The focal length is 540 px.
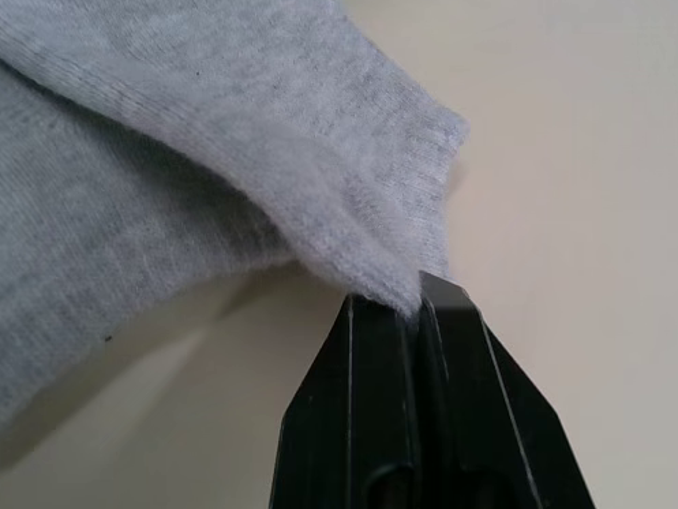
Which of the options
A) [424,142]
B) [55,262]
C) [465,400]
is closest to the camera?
[465,400]

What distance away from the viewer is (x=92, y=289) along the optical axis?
90mm

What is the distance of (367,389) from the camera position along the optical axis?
2.56 inches

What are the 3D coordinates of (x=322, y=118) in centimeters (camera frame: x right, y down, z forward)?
(-0.4, -3.0, 11.7)

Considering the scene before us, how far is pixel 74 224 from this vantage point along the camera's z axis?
9.2cm

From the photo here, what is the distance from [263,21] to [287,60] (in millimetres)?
11

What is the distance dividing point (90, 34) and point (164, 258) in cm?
4.9

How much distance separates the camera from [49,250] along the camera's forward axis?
89 millimetres

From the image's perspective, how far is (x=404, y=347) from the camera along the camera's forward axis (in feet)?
0.23

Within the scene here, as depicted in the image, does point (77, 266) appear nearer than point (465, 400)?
No

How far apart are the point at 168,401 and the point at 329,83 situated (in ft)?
0.25

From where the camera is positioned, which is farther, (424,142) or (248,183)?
(424,142)

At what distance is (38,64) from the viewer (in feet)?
0.32

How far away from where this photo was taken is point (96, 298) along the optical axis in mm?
91

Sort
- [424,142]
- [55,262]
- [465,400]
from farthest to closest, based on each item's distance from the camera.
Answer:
[424,142]
[55,262]
[465,400]

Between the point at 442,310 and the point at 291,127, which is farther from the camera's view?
the point at 291,127

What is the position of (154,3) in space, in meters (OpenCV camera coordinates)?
(-0.039, -0.053, 0.114)

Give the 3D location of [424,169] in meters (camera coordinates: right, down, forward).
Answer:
(0.019, -0.019, 0.120)

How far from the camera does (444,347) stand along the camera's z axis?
6.8 centimetres

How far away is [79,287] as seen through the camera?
89mm

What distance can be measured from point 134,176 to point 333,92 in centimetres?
4.8
